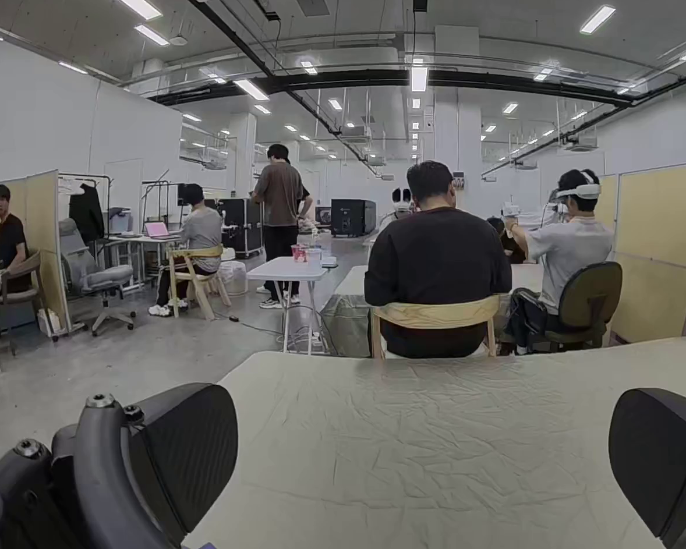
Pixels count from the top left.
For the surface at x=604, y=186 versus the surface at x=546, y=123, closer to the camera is the surface at x=604, y=186.
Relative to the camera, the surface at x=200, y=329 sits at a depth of 2.92 meters.
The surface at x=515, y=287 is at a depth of 2.01 meters.
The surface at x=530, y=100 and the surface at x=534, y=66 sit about 0.95 meters from each other.
